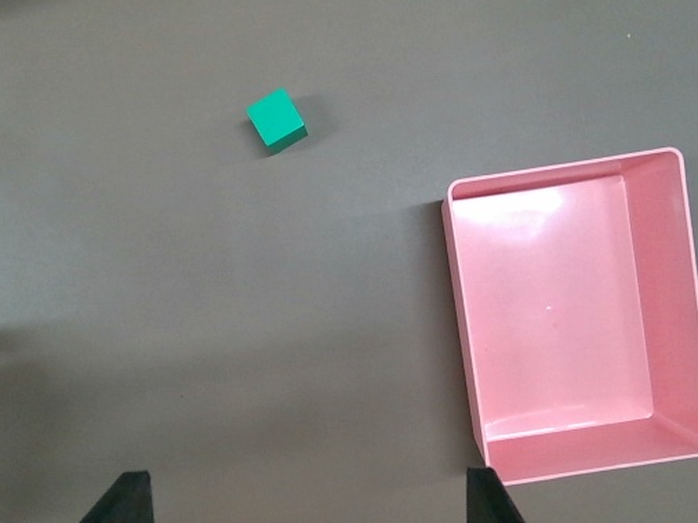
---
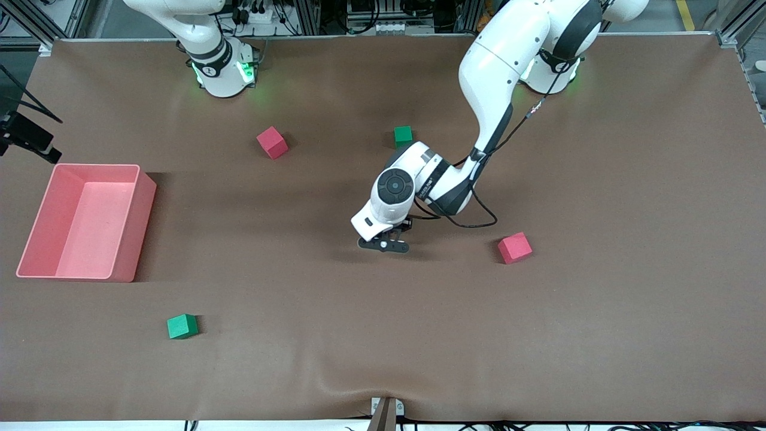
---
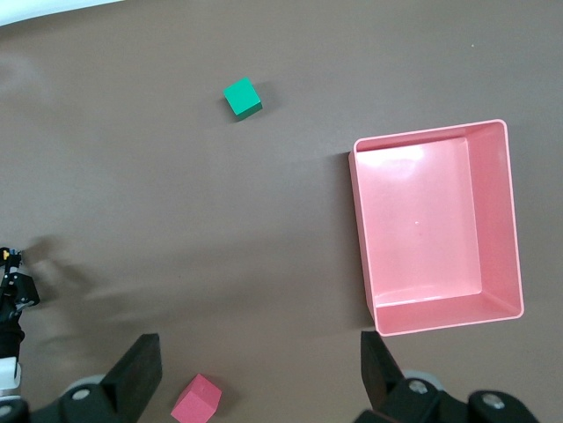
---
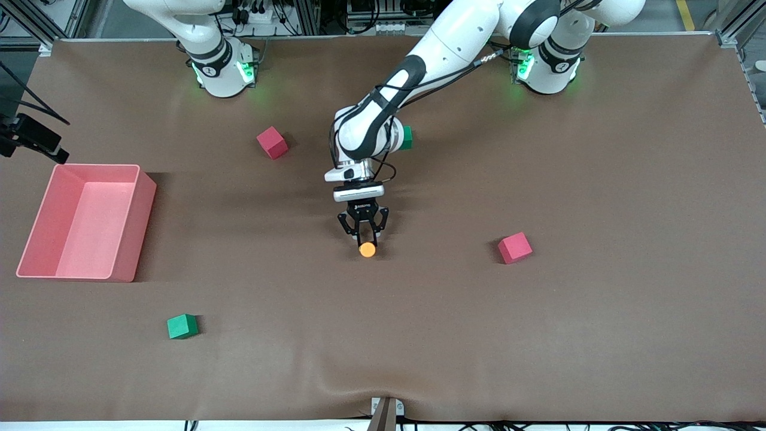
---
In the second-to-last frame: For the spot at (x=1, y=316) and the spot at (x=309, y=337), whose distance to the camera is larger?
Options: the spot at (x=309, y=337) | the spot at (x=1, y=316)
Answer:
the spot at (x=309, y=337)
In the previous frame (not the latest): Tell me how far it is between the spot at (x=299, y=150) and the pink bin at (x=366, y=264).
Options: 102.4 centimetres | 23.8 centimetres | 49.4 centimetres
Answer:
23.8 centimetres
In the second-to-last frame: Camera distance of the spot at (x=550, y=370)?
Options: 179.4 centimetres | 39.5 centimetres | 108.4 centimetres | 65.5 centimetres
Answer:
65.5 centimetres
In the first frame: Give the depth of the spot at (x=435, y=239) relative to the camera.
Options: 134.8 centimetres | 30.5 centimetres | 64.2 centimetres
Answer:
64.2 centimetres
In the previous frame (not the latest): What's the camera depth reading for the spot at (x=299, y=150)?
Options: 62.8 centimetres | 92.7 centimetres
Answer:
62.8 centimetres
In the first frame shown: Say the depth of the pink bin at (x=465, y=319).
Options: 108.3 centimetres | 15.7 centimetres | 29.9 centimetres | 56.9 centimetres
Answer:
56.9 centimetres
